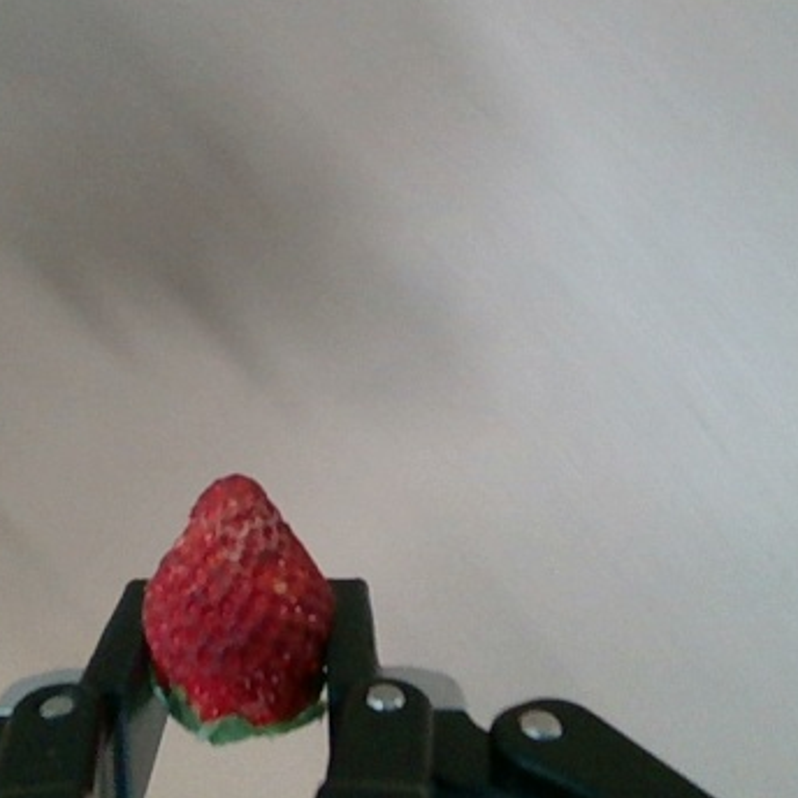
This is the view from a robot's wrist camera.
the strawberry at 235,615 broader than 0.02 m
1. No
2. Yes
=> 2. Yes
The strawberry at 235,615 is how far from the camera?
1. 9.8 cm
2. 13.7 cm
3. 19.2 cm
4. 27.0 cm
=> 2. 13.7 cm
